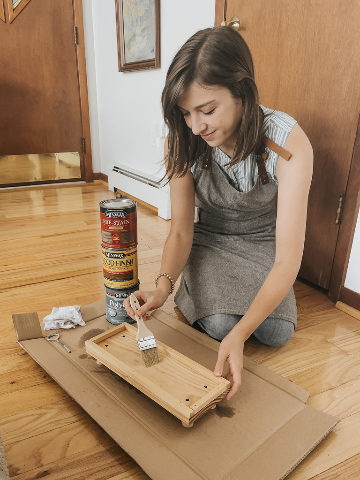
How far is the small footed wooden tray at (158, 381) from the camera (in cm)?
81.5
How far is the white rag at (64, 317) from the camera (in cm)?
111.8
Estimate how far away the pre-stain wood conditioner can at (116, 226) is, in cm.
102.5
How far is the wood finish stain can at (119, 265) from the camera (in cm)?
105.6
